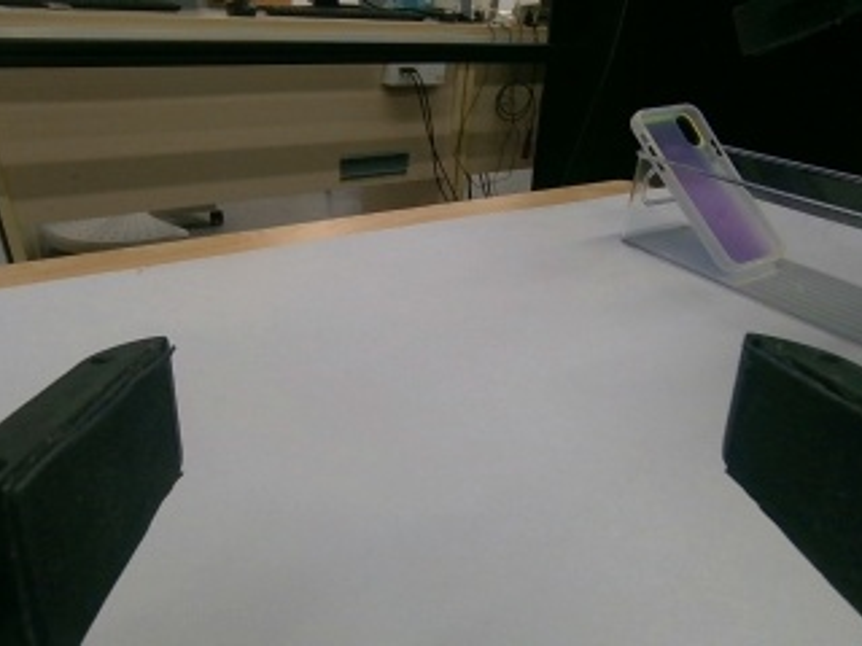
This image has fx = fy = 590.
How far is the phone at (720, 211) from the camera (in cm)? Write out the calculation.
Real span ≈ 14.9 cm
Endpoints: (657, 109), (757, 269)
Span in pixels = √((757 - 657)² + (269 - 109)²) = 189 px
Distance from the camera = focal length · real span / span in pixels = 590 · 14.9 / 189 = 46.5 cm
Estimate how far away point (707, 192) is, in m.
0.432
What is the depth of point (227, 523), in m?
0.208
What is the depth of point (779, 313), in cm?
37.4
